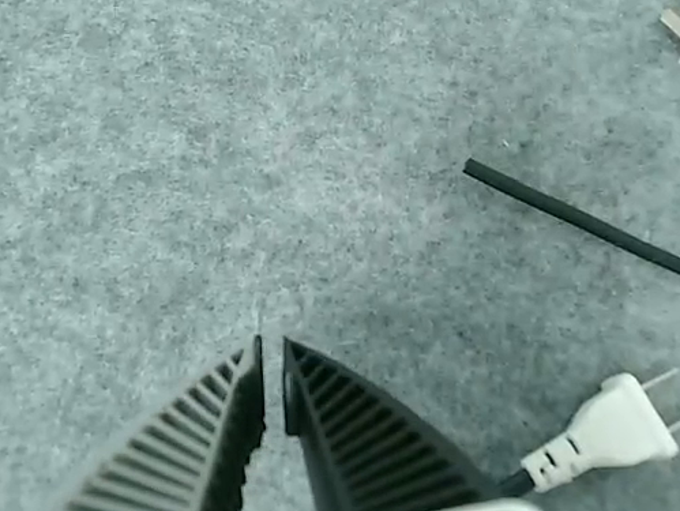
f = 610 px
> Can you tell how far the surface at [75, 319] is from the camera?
17.8cm.
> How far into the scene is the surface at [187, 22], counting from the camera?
20.7cm.
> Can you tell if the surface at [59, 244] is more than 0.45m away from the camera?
Nope.
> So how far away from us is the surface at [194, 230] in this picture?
18.7cm.
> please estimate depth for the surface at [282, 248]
18.8cm.
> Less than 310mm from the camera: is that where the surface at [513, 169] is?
Yep.
